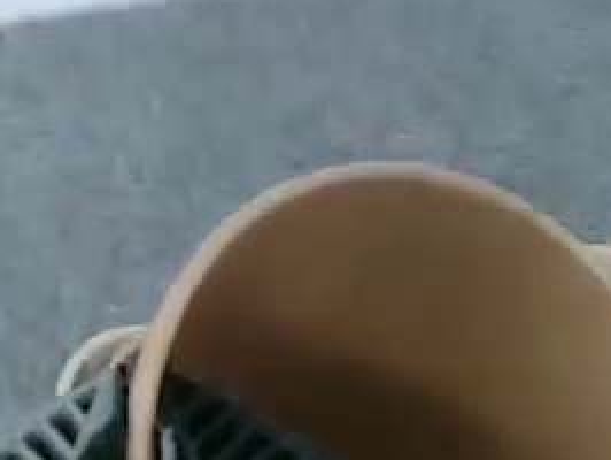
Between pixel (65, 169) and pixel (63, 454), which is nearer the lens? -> pixel (63, 454)
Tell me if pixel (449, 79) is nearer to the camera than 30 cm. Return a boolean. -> false
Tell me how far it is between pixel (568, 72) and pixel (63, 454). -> approximately 40.6 cm
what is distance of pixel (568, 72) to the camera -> approximately 47.7 cm
